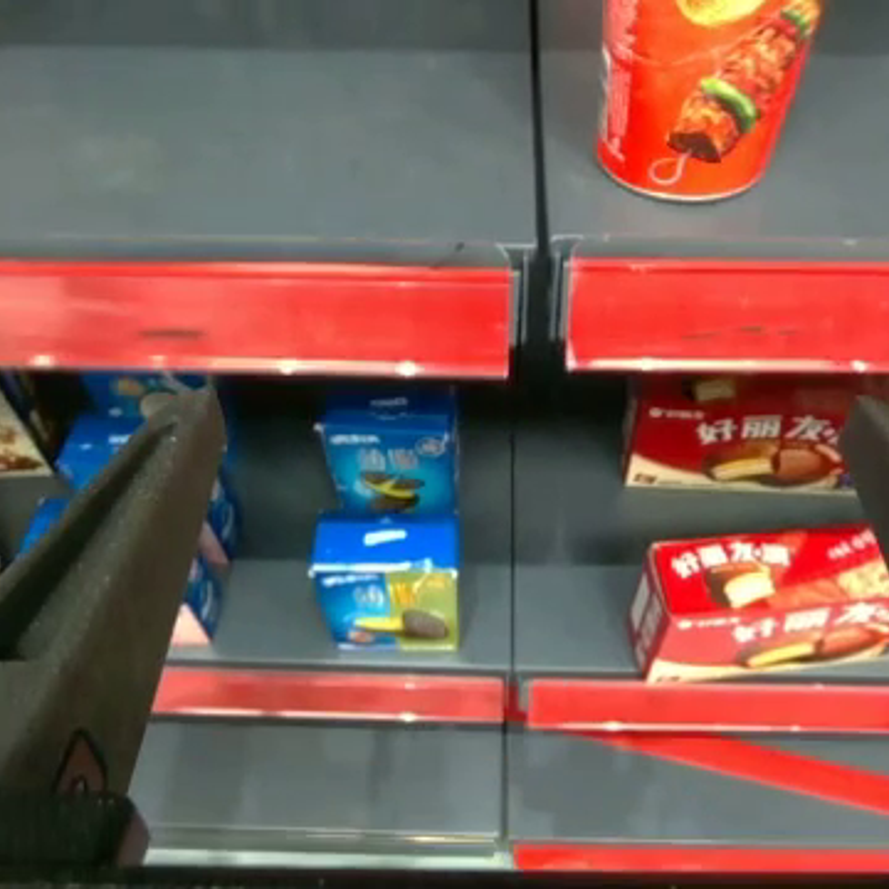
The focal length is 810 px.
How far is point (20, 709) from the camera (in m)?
0.070
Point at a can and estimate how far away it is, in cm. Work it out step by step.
Position in the image: (700, 58)
Opposite edges: (606, 100), (791, 100)
Size in pixels = 791 - 606 = 185 px
Physical size ≈ 6.2 cm
Depth = focal length × physical size / size in pixels = 810 × 6.2 / 185 = 27.1 cm
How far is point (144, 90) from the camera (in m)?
0.351
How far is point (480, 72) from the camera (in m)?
0.350
